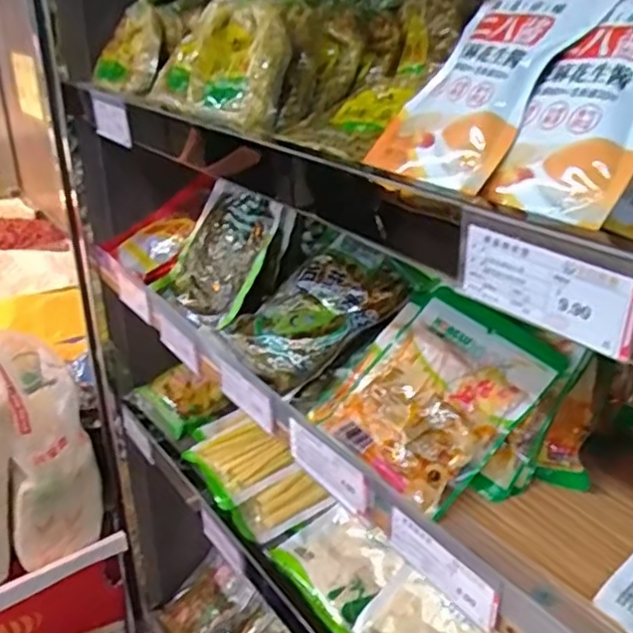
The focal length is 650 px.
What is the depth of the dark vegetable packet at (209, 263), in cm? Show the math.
Endpoints: (260, 195), (183, 315)
Real size ~ 16.9 cm
Size in pixels = sqrt((260 - 183)**2 + (315 - 195)**2) = 143 px
Distance = focal length * real size / size in pixels = 650 * 16.9 / 143 = 76.8 cm
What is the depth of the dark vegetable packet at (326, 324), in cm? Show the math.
Endpoints: (250, 369), (386, 257)
Real size ~ 17.7 cm
Size in pixels = sqrt((386 - 250)**2 + (369 - 257)**2) = 176 px
Distance = focal length * real size / size in pixels = 650 * 17.7 / 176 = 65.4 cm
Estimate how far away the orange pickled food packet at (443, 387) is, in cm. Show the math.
Endpoints: (509, 318), (381, 478)
Real size ~ 16.6 cm
Size in pixels = sqrt((509 - 381)**2 + (478 - 318)**2) = 205 px
Distance = focal length * real size / size in pixels = 650 * 16.6 / 205 = 52.6 cm
